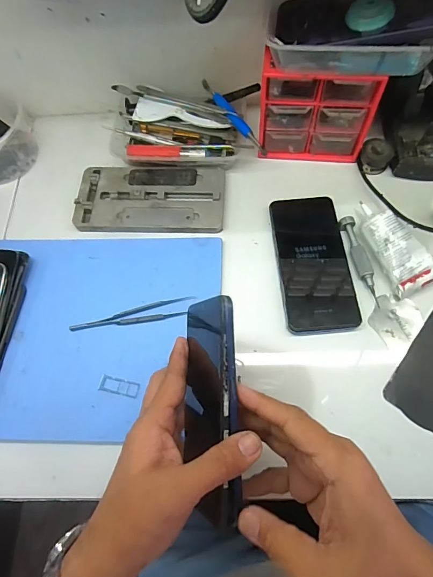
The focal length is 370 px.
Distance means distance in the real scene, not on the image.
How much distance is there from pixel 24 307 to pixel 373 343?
0.37m

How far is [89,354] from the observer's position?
0.39 meters

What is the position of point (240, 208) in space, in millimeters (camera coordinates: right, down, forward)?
(29, -96, 449)

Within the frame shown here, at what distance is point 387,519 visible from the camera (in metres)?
0.23

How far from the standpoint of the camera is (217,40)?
448 millimetres

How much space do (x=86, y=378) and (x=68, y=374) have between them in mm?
20

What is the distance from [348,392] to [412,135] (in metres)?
0.34

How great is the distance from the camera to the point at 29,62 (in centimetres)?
48.9

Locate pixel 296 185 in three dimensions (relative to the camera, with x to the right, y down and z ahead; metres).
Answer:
(0.097, -0.124, 0.454)

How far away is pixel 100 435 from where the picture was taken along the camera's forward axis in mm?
354

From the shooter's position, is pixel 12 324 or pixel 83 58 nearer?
pixel 12 324

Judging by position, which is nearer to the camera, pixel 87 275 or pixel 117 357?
pixel 117 357

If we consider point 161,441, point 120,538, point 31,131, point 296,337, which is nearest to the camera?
point 120,538

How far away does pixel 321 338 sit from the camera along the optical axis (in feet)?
1.24

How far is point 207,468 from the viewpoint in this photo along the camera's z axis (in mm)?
238

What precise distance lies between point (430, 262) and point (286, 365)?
0.19 meters

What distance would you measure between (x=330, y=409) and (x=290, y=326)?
0.286 feet

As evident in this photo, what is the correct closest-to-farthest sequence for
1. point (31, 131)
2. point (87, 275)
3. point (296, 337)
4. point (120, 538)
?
point (120, 538), point (296, 337), point (87, 275), point (31, 131)

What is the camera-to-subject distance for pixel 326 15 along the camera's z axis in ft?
1.24

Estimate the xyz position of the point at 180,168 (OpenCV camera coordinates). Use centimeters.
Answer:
(-4.5, -15.0, 46.9)

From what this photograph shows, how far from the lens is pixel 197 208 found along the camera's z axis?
0.44m

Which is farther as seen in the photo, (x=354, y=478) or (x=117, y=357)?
(x=117, y=357)

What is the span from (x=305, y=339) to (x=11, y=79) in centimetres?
50.1
